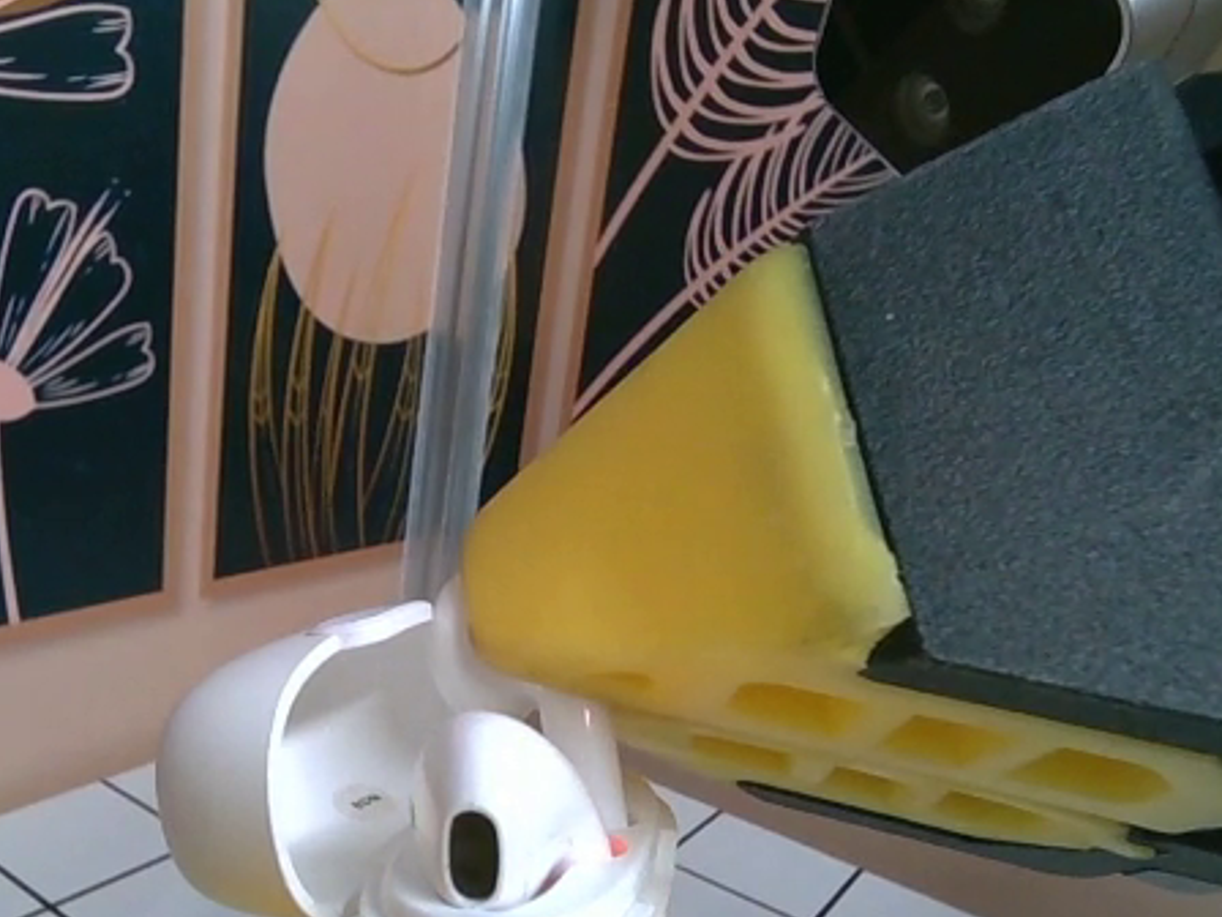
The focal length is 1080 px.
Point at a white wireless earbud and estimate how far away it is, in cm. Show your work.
Pixel: (508, 814)
Opposite edges: (453, 719), (538, 890)
Size in pixels = √((538 − 453)² + (890 − 719)²) = 191 px
True size ≈ 1.3 cm
Depth = focal length × true size / size in pixels = 1080 × 1.3 / 191 = 7.4 cm
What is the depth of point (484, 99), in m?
0.798
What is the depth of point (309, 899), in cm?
7.7
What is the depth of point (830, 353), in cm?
8.0
